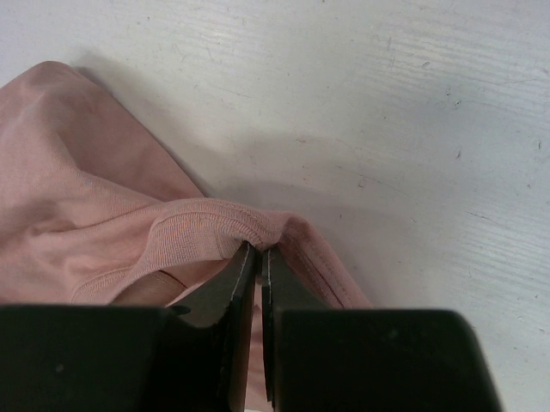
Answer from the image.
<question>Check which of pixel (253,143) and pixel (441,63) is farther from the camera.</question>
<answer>Pixel (253,143)</answer>
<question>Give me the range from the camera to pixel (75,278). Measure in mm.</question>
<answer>Around 188 mm</answer>
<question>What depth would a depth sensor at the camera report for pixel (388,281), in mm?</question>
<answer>Around 188 mm</answer>
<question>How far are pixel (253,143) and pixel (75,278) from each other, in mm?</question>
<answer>Around 127 mm</answer>
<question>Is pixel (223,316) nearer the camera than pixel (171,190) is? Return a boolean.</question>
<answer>True</answer>
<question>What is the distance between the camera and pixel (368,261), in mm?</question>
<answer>Around 190 mm</answer>
